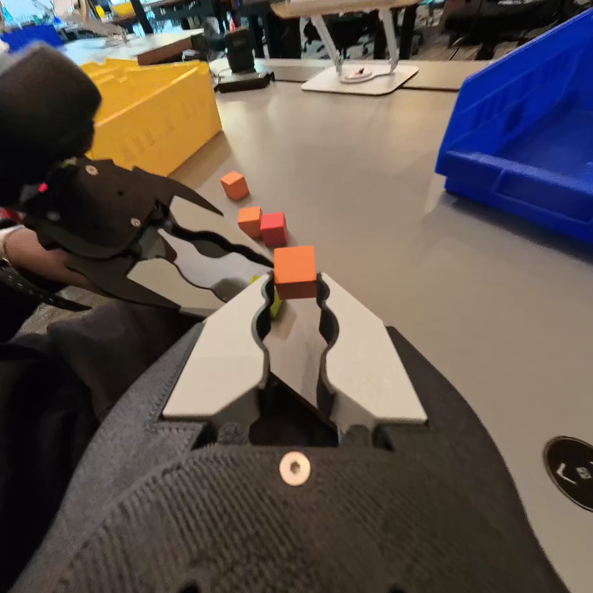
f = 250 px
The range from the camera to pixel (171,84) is 14.9 inches.
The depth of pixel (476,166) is 9.3 inches.
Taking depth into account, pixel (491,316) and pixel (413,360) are 6.5 inches apart.
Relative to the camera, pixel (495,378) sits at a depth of 6.7 inches.
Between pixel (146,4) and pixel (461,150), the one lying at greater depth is pixel (146,4).
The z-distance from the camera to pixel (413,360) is 3.1 inches.
